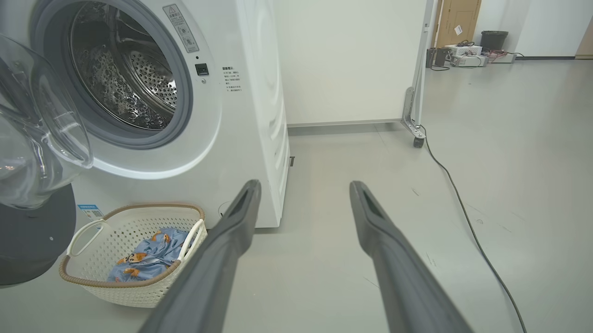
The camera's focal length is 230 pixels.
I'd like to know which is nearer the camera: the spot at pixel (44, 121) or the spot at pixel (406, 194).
the spot at pixel (44, 121)
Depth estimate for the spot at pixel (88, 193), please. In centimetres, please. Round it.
~61 cm
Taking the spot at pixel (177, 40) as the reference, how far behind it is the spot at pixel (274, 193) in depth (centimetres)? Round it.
~21 cm
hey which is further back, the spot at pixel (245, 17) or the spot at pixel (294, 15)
the spot at pixel (294, 15)
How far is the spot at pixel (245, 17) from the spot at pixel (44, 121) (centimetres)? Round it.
~36 cm
